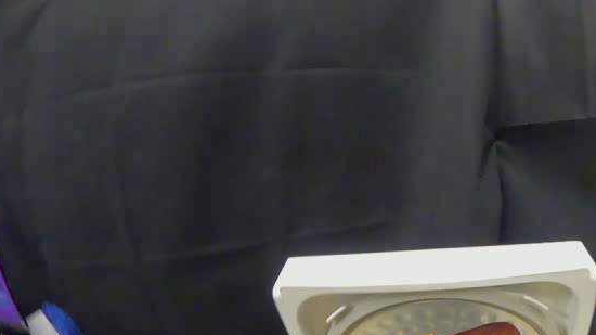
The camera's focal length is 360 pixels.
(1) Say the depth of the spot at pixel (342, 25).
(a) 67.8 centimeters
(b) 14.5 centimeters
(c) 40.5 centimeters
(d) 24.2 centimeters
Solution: (a)
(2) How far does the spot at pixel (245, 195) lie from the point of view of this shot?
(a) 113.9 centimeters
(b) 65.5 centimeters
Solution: (b)
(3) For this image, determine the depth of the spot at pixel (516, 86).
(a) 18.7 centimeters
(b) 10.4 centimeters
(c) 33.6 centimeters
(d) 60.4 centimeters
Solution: (d)
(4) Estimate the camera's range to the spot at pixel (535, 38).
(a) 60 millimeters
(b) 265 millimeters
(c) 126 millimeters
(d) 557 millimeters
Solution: (d)
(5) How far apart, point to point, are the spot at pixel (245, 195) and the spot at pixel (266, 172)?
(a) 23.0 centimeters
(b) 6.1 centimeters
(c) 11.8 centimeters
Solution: (b)
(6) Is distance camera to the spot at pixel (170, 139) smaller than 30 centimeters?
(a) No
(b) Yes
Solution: (a)
